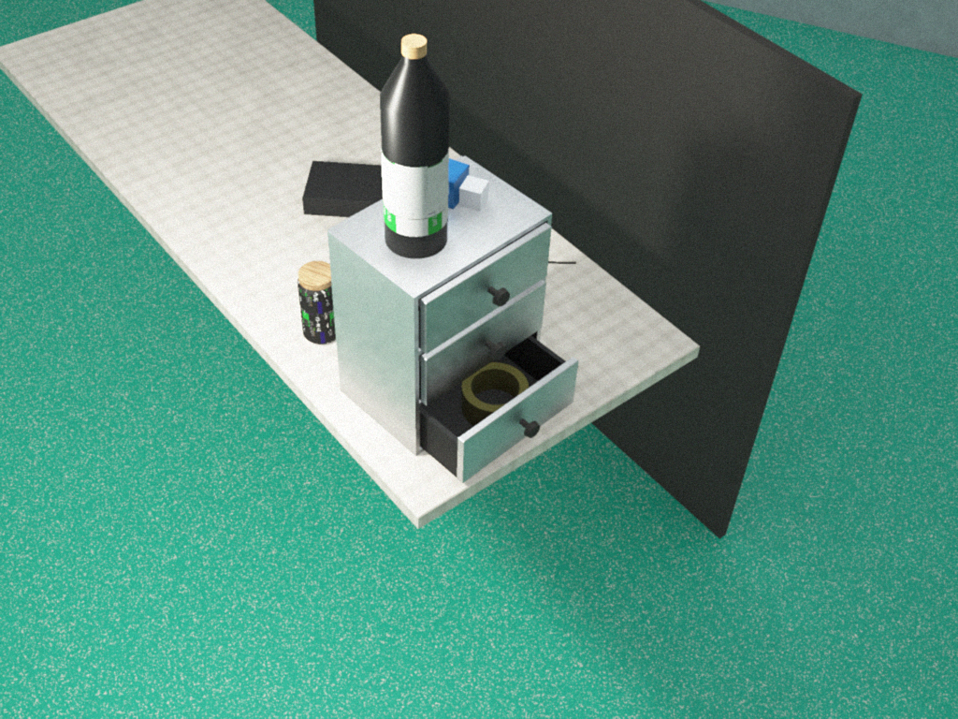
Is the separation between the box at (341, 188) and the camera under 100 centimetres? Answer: no
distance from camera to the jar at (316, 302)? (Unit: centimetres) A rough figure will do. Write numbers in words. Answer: one hundred eighty-nine centimetres
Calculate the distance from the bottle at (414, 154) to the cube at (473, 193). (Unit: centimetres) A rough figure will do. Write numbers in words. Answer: twenty centimetres
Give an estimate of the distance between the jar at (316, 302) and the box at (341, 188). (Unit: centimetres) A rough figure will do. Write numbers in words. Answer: thirty-eight centimetres
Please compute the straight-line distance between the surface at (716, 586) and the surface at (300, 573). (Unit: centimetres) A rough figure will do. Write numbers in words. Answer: eighty-nine centimetres
